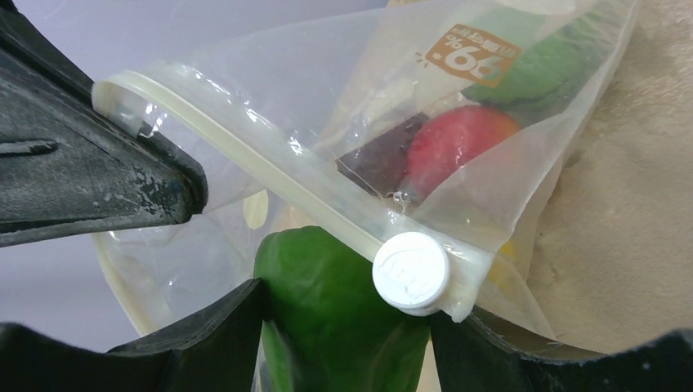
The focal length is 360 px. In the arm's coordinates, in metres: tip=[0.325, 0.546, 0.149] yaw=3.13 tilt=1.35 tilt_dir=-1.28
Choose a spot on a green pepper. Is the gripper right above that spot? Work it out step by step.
Green pepper: at (342, 343)
Going straight down, the gripper lands at: (347, 287)
Error right in the picture ≈ 0.030 m
Error up in the picture ≈ -0.025 m
Picture right, in the arm's axes = (cos(yaw), sin(yaw)) = (cos(3.13), sin(3.13)) = (-1.000, 0.012)
Picture up, in the arm's axes = (-sin(yaw), cos(yaw)) = (-0.012, -1.000)
Move = error right · picture right + error up · picture up = 0.030 · (-1.000, 0.012) + (-0.025) · (-0.012, -1.000) = (-0.030, 0.025) m
Target = tip + move = (0.325, 0.546) + (-0.030, 0.025) = (0.295, 0.571) m
Length of the move = √((-0.030)² + 0.025²) = 0.039 m
Lined up (within 0.02 m)? 0.039 ≥ 0.02, so no
